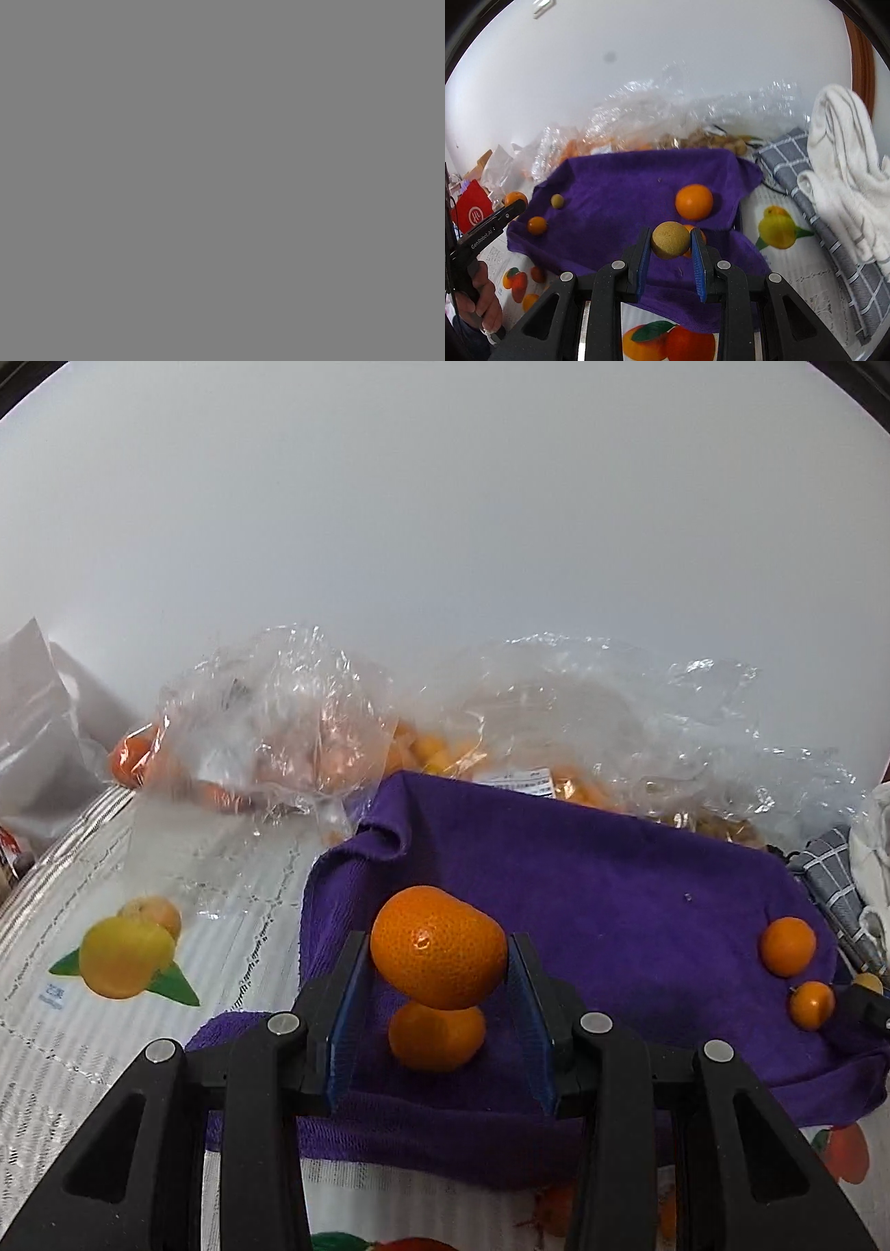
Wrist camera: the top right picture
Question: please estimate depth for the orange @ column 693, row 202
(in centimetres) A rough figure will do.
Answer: Roughly 18 centimetres

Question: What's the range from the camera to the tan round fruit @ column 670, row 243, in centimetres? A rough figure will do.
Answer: Roughly 10 centimetres

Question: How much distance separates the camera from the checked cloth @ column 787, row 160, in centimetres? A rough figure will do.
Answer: Roughly 20 centimetres

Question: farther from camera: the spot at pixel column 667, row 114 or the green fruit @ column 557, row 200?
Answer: The spot at pixel column 667, row 114

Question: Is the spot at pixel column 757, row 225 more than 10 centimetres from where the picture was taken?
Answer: Yes

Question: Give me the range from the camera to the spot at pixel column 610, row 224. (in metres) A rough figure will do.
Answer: Roughly 0.21 metres

